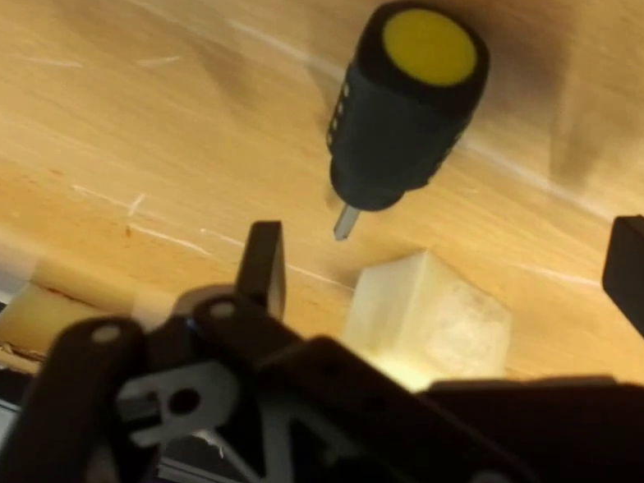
measured depth of pixel (406, 207): 21.9 cm.
pixel (418, 415) depth value: 7.9 cm.
camera depth of the screwdriver: 13.8 cm.
